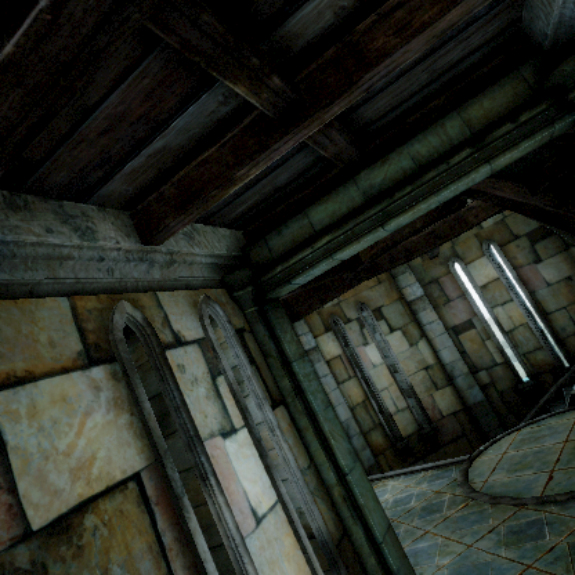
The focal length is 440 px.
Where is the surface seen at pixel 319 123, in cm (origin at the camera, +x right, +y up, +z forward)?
(18, 99, 267)

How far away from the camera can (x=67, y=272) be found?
99.9 inches

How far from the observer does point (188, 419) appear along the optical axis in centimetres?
282

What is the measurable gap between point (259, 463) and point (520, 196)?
441 cm

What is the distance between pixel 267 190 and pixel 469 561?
4955 millimetres

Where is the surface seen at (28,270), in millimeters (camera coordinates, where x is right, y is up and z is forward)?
(-1431, 98, 2311)

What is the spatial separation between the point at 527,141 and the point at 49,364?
143 inches

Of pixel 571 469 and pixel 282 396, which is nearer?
pixel 282 396

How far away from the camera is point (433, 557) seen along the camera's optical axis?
592 centimetres

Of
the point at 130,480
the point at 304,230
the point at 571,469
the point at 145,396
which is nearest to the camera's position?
the point at 130,480

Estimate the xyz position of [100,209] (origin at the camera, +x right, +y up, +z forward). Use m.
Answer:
(-1.27, 0.53, 2.87)

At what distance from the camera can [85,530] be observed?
197 cm

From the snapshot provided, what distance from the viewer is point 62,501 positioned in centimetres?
194

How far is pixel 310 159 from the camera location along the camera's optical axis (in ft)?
12.5

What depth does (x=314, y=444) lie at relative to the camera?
398cm

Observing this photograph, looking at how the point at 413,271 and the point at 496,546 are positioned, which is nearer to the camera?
the point at 496,546

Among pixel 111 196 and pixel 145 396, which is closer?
pixel 145 396

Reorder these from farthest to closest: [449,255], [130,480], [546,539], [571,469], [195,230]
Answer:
[449,255], [571,469], [546,539], [195,230], [130,480]

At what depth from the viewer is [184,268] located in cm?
361

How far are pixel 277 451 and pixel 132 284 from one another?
1755 millimetres

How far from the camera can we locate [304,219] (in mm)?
4120

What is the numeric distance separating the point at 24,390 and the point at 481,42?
3781 millimetres

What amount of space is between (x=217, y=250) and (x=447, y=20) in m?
2.45
